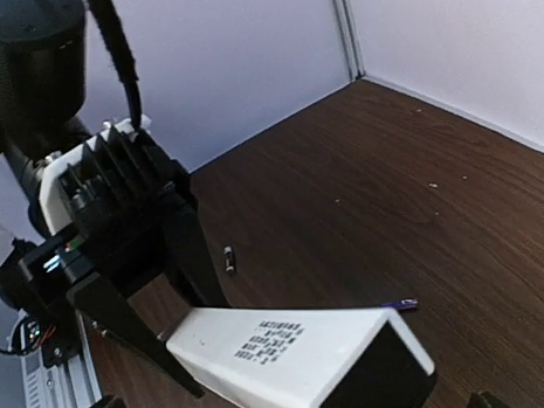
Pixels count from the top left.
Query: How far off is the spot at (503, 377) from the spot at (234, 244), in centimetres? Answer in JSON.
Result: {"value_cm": 38.5}
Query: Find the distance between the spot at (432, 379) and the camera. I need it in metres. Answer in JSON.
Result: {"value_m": 0.081}
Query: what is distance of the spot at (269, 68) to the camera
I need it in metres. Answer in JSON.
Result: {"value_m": 0.784}
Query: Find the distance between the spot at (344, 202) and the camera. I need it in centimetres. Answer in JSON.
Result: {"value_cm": 55.7}
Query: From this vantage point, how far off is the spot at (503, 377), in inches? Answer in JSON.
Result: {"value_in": 12.2}
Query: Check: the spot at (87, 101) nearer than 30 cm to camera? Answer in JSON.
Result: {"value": false}
